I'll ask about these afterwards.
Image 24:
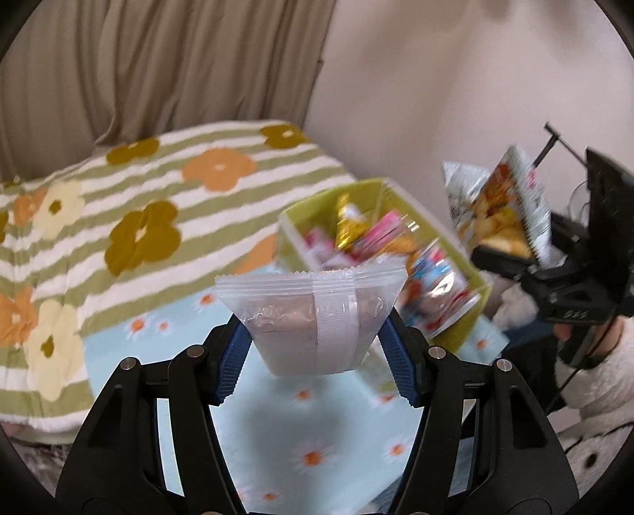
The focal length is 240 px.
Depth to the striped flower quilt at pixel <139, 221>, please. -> 61.6 centimeters
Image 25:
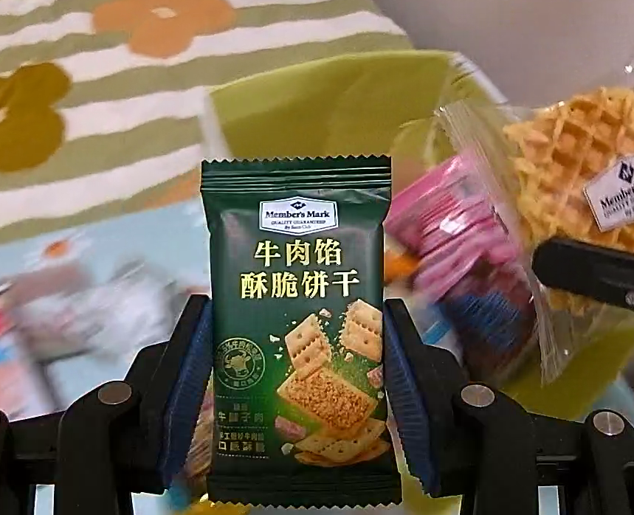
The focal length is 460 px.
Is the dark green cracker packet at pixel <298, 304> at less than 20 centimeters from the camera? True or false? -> true
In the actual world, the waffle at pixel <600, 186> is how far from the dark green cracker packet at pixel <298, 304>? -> 11.3 centimeters
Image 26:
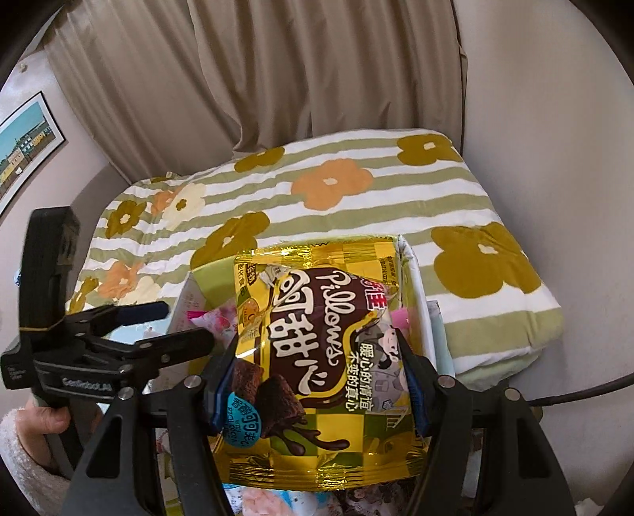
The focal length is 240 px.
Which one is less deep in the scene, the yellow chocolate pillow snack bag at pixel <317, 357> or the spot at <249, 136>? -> the yellow chocolate pillow snack bag at pixel <317, 357>
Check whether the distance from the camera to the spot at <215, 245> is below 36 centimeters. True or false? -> false
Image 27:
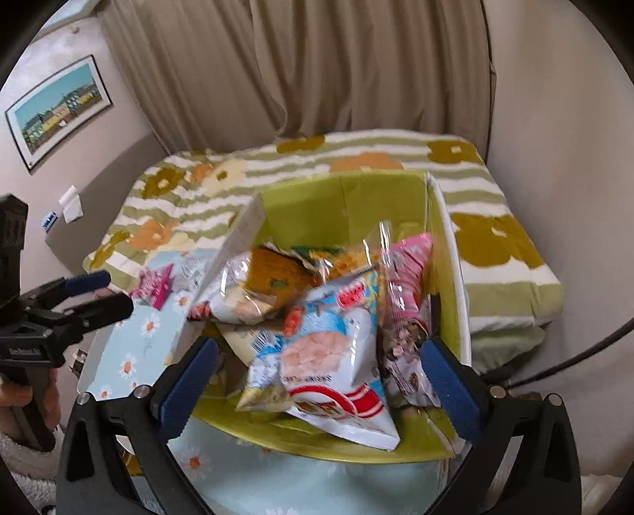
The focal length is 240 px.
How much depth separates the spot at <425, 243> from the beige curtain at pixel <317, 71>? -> 66.7 centimeters
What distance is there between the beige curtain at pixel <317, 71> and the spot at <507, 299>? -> 127.2 centimeters
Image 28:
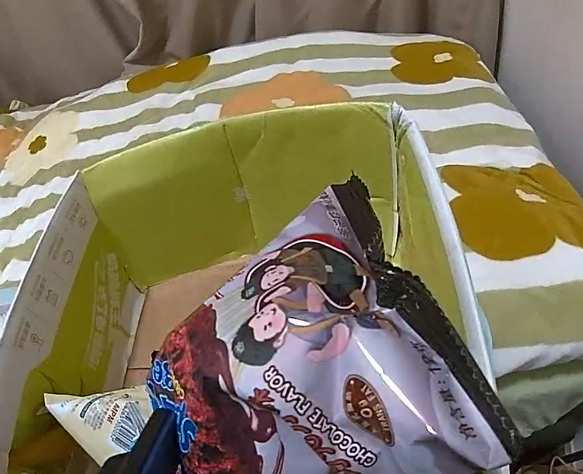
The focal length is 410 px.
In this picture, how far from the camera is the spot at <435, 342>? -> 8.0 centimeters
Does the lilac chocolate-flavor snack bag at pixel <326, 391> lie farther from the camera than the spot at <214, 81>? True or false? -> false
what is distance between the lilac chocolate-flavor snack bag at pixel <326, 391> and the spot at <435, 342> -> 2.6 centimeters
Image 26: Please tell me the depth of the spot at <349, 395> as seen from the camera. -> 7.9 centimeters
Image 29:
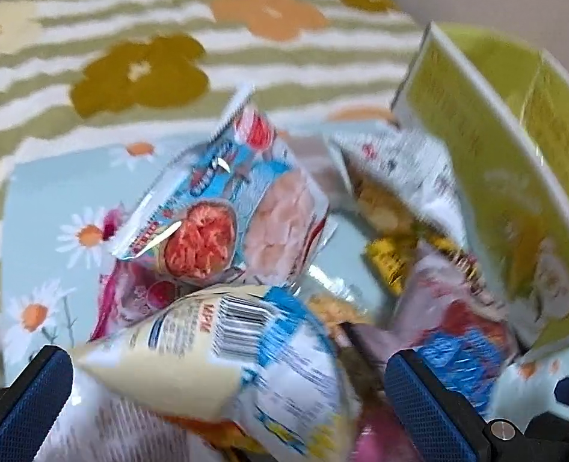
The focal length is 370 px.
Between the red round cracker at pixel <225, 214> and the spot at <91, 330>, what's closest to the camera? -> the red round cracker at pixel <225, 214>
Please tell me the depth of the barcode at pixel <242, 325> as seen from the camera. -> 14.0 centimeters
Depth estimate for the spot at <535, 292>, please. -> 25.3 centimeters
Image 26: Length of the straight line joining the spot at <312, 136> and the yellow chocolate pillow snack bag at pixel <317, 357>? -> 134.7 centimeters
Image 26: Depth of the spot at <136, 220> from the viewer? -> 102.4 centimeters
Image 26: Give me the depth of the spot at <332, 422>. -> 7.4 centimeters
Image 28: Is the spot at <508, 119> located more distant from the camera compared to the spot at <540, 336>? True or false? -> true
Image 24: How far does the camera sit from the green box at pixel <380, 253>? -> 42.5 centimeters
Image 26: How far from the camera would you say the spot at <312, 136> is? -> 118.7 centimeters
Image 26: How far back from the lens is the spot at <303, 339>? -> 8.6 centimeters
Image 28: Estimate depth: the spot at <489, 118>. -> 74.0 centimeters
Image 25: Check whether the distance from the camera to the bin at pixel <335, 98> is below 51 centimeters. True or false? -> true
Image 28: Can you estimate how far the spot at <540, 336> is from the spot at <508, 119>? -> 50.4 centimeters
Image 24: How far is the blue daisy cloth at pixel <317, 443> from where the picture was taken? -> 26.3 centimeters
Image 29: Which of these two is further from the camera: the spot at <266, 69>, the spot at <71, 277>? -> the spot at <266, 69>
